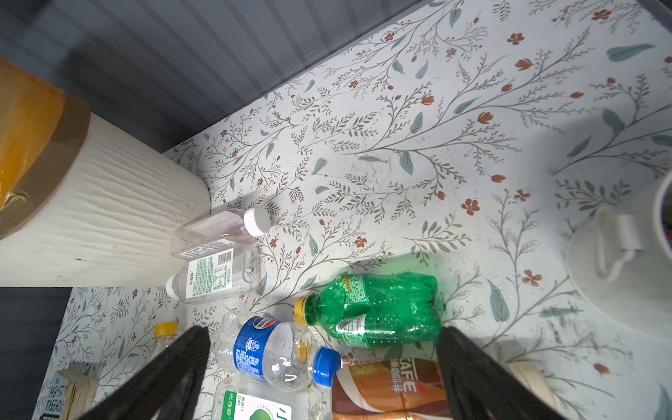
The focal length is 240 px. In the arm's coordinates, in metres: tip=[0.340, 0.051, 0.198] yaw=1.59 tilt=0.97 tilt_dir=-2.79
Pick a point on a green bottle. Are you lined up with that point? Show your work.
Green bottle: at (374, 311)
Going straight down, the gripper lands at: (394, 331)
Gap right in the picture: about -0.018 m
Gap up in the picture: about 0.015 m
Picture right, in the arm's axes = (cos(yaw), sin(yaw)) = (cos(1.59), sin(1.59)) = (-0.019, 1.000)
Picture up, in the arm's axes = (-sin(yaw), cos(yaw)) = (-1.000, -0.019)
Move = gap right * picture right + gap up * picture up = -0.018 * (-0.019, 1.000) + 0.015 * (-1.000, -0.019) = (-0.015, -0.018) m
Goal = tip + move = (0.340, 0.051) + (-0.015, -0.018) = (0.325, 0.033) m
Length of the move = sqrt((-0.015)^2 + (-0.018)^2) = 0.023 m
Lined up (within 0.02 m)? 0.023 >= 0.02, so no
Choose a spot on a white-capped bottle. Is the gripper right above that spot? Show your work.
White-capped bottle: at (232, 226)
Going straight down, the gripper lands at: (394, 331)
Gap right in the picture: about -0.213 m
Gap up in the picture: about 0.121 m
Picture right, in the arm's axes = (cos(yaw), sin(yaw)) = (cos(1.59), sin(1.59)) = (-0.019, 1.000)
Picture up, in the arm's axes = (-sin(yaw), cos(yaw)) = (-1.000, -0.019)
Move = gap right * picture right + gap up * picture up = -0.213 * (-0.019, 1.000) + 0.121 * (-1.000, -0.019) = (-0.117, -0.215) m
Goal = tip + move = (0.340, 0.051) + (-0.117, -0.215) = (0.223, -0.164) m
Length of the move = sqrt((-0.117)^2 + (-0.215)^2) = 0.245 m
Lined up (within 0.02 m)? 0.245 >= 0.02, so no
